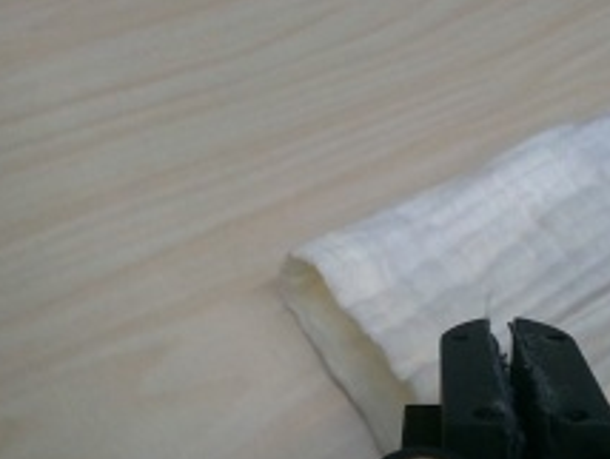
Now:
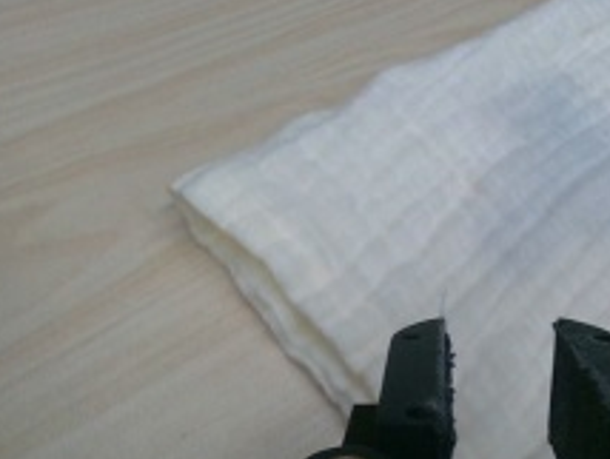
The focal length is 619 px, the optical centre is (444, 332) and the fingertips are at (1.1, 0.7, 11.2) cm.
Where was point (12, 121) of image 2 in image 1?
[133, 242]
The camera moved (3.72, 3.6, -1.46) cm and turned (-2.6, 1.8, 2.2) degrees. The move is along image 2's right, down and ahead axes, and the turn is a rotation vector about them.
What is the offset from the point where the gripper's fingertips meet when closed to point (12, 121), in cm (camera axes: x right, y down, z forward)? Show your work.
Match in image 1: (133, 242)
Lens distortion: small
With the camera's turn undone = (133, 242) rotated by (2.6, -1.8, -2.2) degrees = (102, 224)
Parallax in y = 224 - 121 = 103 px
Pixels from centre = 224 - 332 = -108 px
Depth = (focal length * move down - pixels from centre * move ahead) / parallax = (619 * 3.6 - (-108) * (-1.46)) / 103 = (2228.4 - 157.68) / 103 = 2070.72 / 103 = 20.1 cm
Right of the camera ~ -14.2 cm
Down from the camera ~ -6.9 cm
From the fingertips = (right, down, depth) - fingertips = (-14.2, -6.9, 20.1) - (1.1, 0.7, 11.2) = (-15.3, -7.6, 8.9) cm
Between the fingers? no
